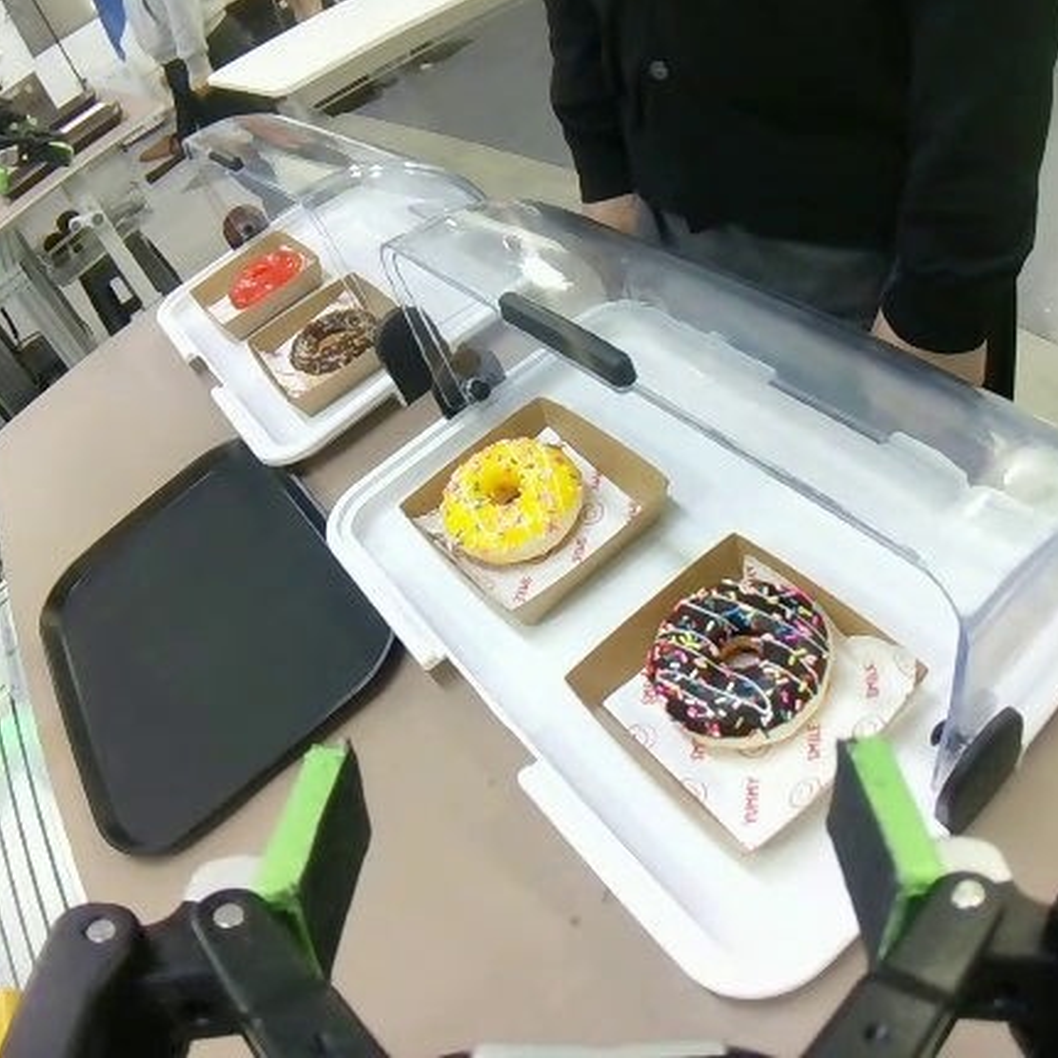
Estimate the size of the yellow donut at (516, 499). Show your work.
Physical size ~ 8.6 cm
Edge pixels: (463, 551), (562, 452)
Size in pixels = sqrt((562 - 463)**2 + (551 - 452)**2) = 140 px
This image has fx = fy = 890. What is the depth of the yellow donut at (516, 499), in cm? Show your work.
Distance from the camera = focal length * physical size / size in pixels = 890 * 8.6 / 140 = 54.7 cm
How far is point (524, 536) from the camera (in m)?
0.538
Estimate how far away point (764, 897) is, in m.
0.370
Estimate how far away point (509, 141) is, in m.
2.684
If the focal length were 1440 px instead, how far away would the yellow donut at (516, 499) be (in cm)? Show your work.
Distance from the camera = focal length * physical size / size in pixels = 1440 * 8.6 / 140 = 88.5 cm
